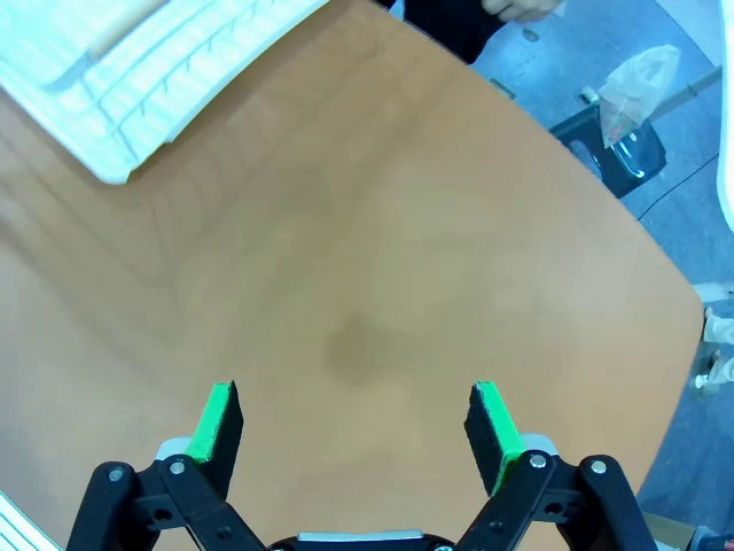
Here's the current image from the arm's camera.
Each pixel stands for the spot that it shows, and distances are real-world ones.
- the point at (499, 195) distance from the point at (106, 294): 34.9 cm
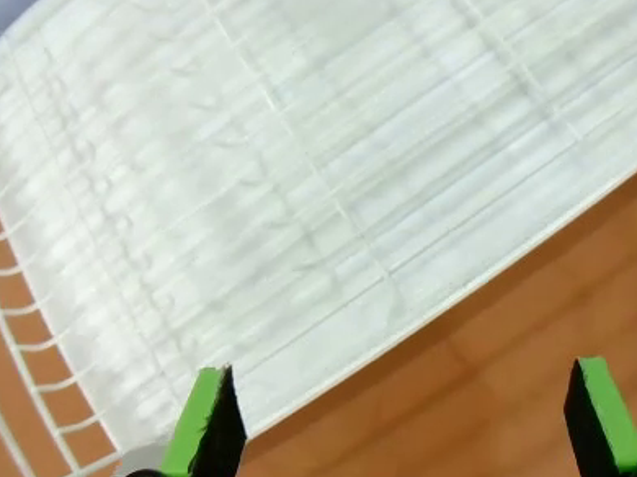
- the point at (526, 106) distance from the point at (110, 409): 30.1 cm
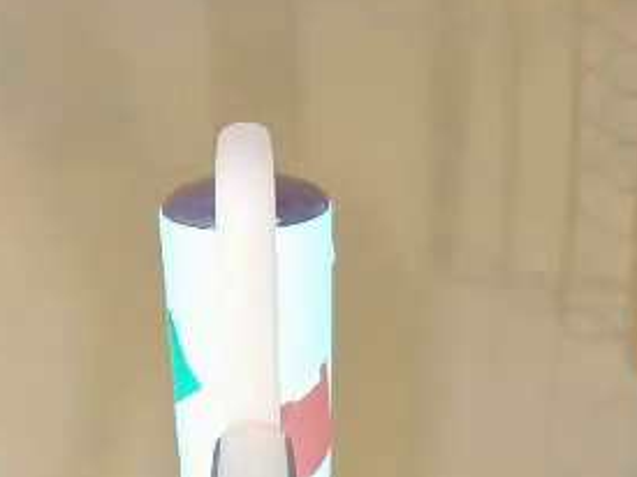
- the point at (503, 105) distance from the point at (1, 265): 26.6 cm
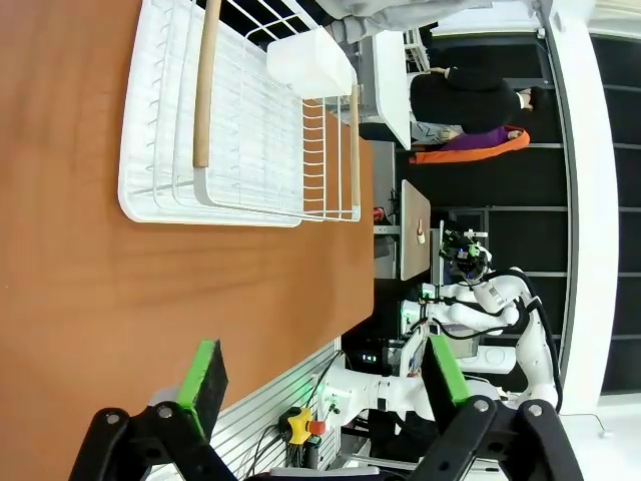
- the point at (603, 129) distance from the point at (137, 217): 500.0 cm
